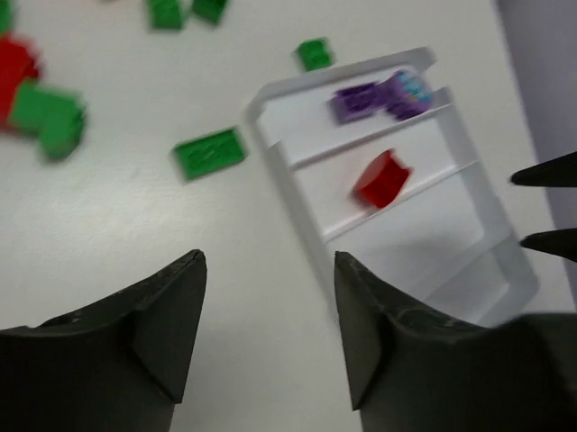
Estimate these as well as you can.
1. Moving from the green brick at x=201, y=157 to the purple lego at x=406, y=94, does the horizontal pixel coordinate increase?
yes
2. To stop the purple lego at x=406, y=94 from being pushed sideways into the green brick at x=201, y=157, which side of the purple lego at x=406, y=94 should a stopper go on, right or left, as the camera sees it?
left
